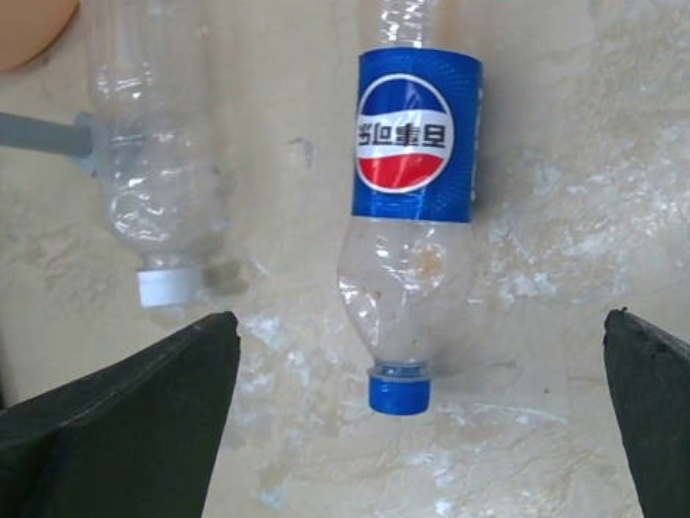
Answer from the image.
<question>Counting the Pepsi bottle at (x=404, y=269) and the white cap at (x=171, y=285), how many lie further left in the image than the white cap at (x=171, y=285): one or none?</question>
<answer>none</answer>
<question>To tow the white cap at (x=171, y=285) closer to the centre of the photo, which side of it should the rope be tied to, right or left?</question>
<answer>right</answer>
